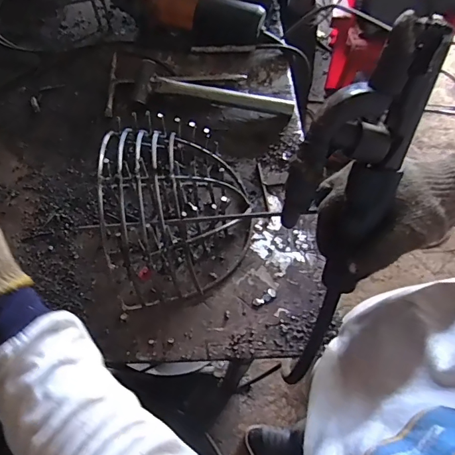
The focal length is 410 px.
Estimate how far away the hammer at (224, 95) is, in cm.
62.8
